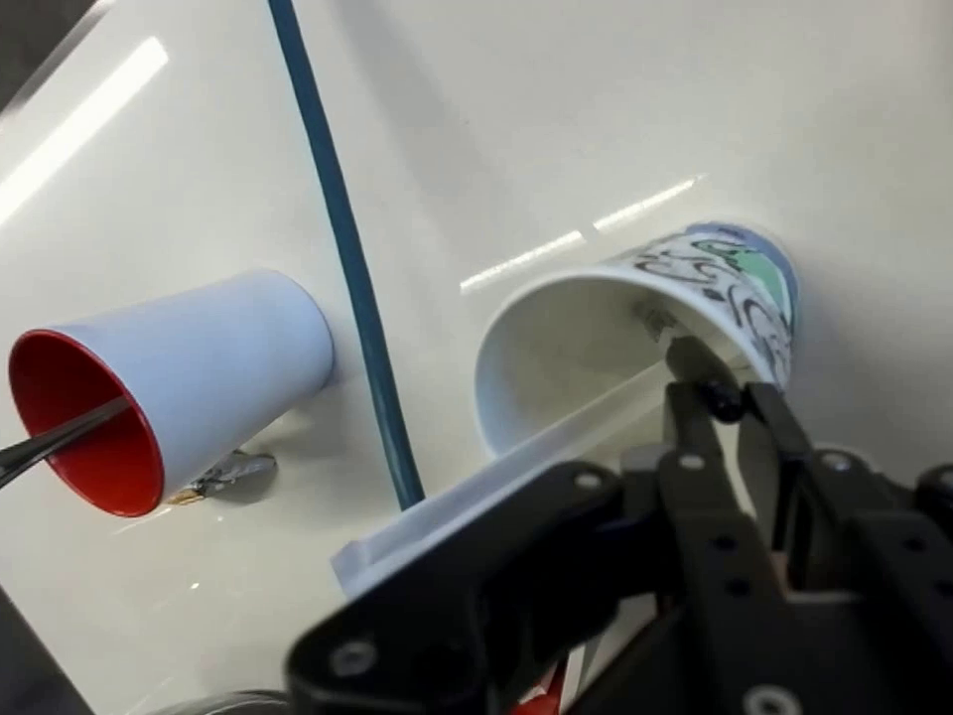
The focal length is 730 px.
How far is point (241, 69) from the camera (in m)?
0.341
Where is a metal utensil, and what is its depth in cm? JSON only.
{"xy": [30, 451], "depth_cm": 32.5}
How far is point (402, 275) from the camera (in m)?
0.348
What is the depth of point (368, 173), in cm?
33.3
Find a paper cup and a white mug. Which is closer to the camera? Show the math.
Paper cup: pixel (745, 288), depth ≈ 19.4 cm
White mug: pixel (233, 337), depth ≈ 33.4 cm
Compare the depths: 19.4 < 33.4
Closer: paper cup
